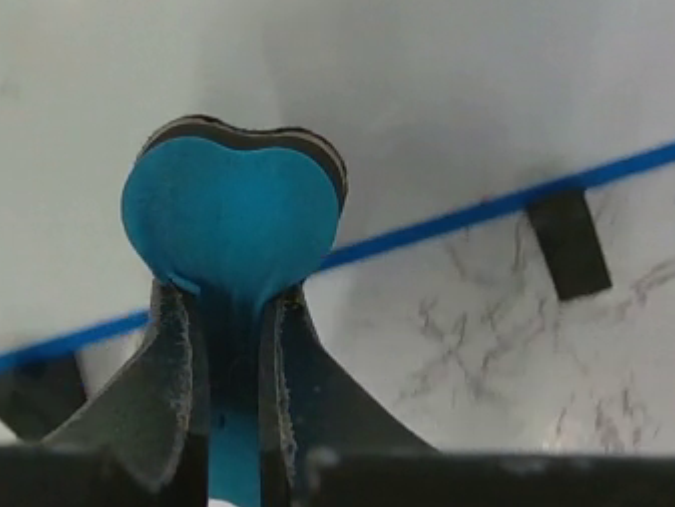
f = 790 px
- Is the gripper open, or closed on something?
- Closed
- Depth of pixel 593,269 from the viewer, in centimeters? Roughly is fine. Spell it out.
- Twenty-one centimetres.
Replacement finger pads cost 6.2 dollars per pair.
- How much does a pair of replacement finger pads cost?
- 6.2 dollars
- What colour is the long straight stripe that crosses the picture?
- The stripe is blue.
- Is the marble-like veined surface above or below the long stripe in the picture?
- Below the stripe
